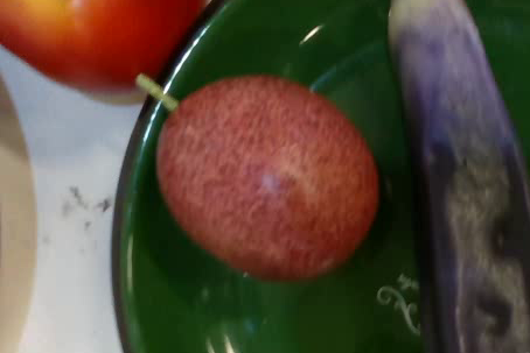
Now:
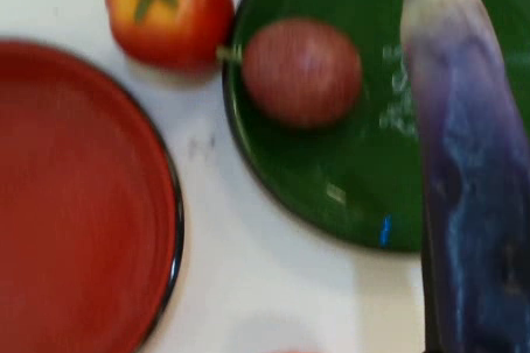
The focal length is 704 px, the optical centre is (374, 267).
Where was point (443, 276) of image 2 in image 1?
moved
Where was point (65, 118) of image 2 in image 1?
out of view
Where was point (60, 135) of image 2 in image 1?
out of view
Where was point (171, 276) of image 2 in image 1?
out of view
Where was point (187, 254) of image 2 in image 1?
out of view
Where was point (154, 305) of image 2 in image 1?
out of view
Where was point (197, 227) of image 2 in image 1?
[33, 333]
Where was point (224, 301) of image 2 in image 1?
out of view
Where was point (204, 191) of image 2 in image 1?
[64, 280]
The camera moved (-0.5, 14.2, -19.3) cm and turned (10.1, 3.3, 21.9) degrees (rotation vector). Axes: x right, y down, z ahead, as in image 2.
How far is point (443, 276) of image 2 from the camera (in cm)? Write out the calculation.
Same point in image 1: it moved, so can't triangulate
Depth by eye ≈ 16.6 cm
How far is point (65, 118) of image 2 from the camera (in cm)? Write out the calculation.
Same point in image 1: out of view, so can't triangulate
Depth by eye ≈ 44.7 cm
